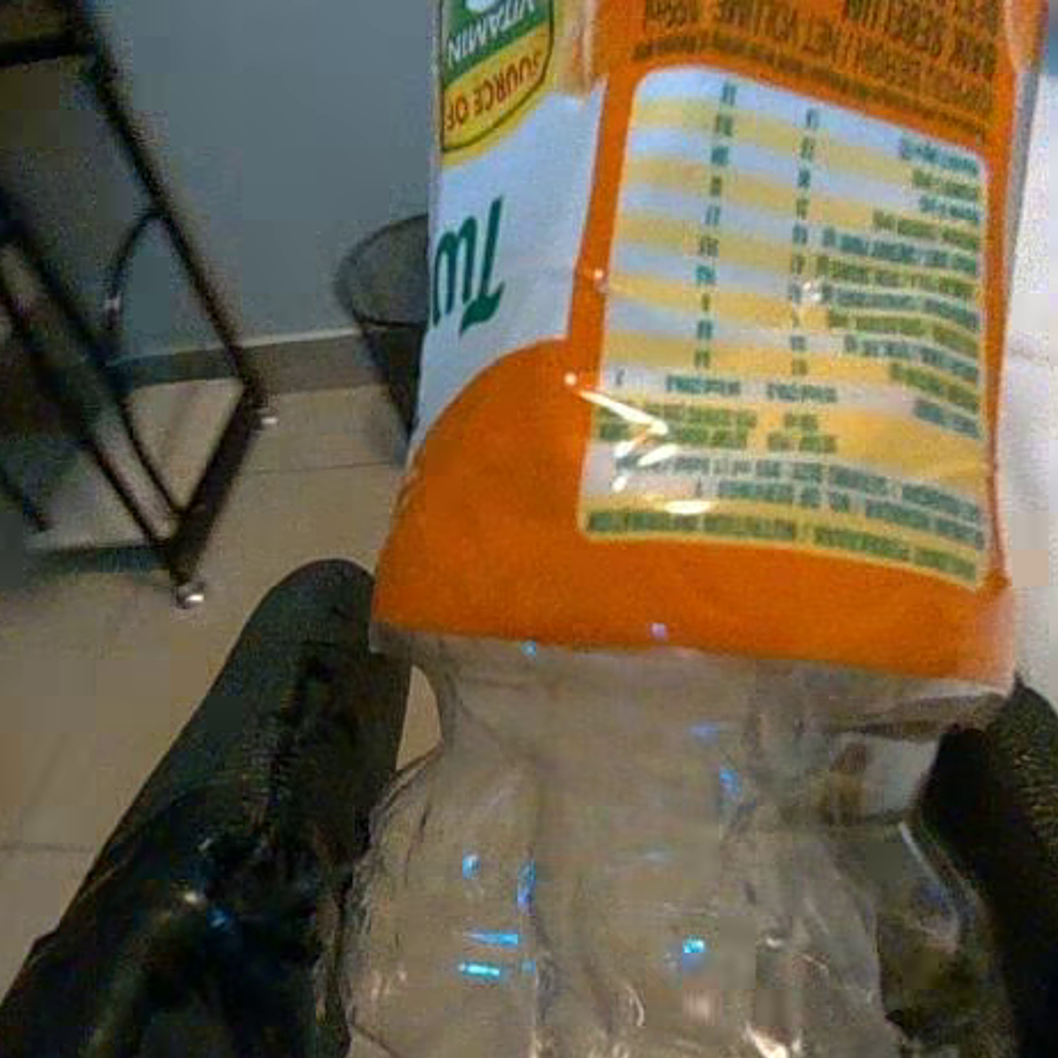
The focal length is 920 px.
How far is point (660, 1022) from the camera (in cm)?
6.5
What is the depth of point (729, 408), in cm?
6.0
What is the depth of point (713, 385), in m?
0.061
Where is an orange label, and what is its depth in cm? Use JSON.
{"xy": [711, 411], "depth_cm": 6.0}
